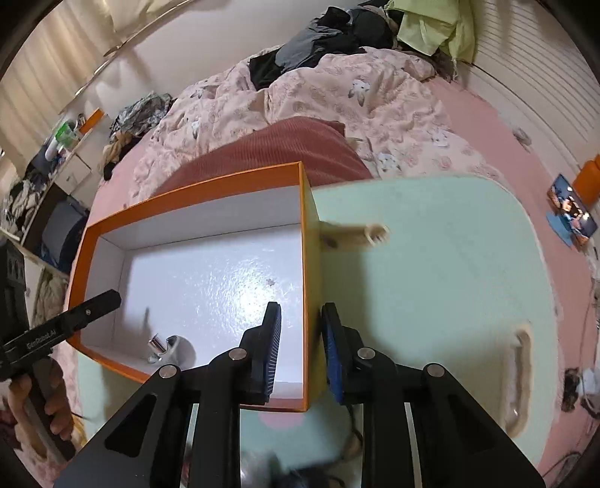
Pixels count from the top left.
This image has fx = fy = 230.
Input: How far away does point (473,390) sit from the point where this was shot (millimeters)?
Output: 100 millimetres
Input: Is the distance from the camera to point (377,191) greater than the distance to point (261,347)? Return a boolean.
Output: true
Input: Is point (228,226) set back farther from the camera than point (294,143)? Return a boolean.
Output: false
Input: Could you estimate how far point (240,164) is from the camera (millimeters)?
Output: 224 millimetres
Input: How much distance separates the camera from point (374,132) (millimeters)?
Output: 436 millimetres
